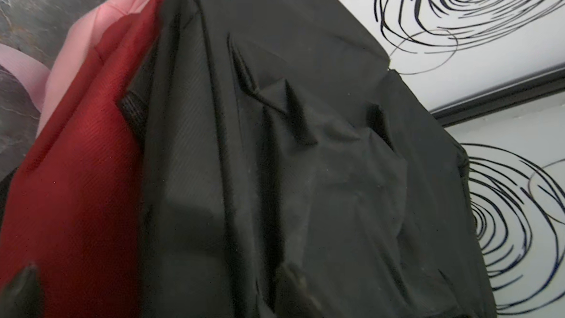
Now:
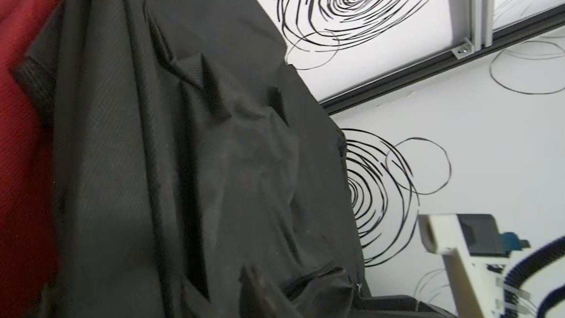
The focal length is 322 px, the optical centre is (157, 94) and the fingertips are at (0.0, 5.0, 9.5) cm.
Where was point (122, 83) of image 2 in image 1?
[202, 118]
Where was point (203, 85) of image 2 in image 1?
[287, 110]
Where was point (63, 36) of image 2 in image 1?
[155, 74]
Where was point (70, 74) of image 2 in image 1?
[159, 109]
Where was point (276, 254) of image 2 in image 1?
[379, 290]
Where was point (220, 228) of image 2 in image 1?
[306, 256]
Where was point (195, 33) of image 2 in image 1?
[280, 57]
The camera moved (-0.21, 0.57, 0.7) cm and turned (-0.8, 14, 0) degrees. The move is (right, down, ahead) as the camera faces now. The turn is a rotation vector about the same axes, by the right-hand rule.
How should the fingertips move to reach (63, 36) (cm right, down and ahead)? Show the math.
In image 1: (155, 74)
Lens distortion: small, but non-square pixels can throw off triangulation
Estimated depth: about 12.1 cm
Right of the camera: about -3.5 cm
Down from the camera: about -2.0 cm
From the fingertips = (right, down, depth) - fingertips = (-3.5, -2.0, 12.1) - (0.0, 5.0, 9.5) = (-3.5, -7.0, 2.6) cm
Between the fingers? no
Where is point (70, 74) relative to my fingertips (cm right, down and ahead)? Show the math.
In image 1: (159, 109)
Lens distortion: small, but non-square pixels can throw off triangulation
Estimated depth: about 11.3 cm
Right of the camera = (x - centre x) * depth / focal length = (70 - 157) * 11.3 / 322 = -3.1 cm
Down from the camera = (y - centre y) * depth / focal length = (74 - 94) * 11.3 / 322 = -0.7 cm
From the fingertips = (right, down, depth) - fingertips = (-3.1, -0.7, 11.3) - (0.0, 5.0, 9.5) = (-3.1, -5.7, 1.8) cm
Between the fingers? no
